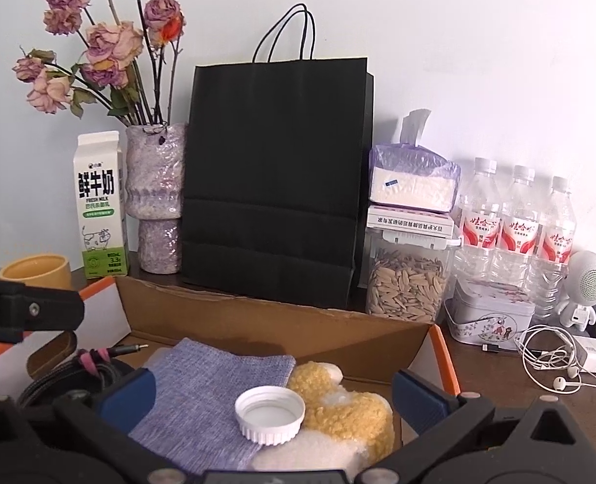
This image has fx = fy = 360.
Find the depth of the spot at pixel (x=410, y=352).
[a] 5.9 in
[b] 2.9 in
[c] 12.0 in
[c] 12.0 in
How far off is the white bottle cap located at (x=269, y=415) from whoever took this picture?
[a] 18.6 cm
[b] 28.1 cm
[a] 18.6 cm
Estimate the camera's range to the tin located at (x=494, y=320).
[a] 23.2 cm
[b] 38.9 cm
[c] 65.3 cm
[b] 38.9 cm
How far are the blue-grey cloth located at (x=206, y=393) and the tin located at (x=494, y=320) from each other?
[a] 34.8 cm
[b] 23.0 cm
[a] 34.8 cm
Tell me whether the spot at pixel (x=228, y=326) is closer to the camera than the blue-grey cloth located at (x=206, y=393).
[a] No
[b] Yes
[a] No
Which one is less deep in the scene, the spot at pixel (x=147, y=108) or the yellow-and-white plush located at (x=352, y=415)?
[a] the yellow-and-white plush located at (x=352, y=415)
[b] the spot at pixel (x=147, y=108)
[a] the yellow-and-white plush located at (x=352, y=415)
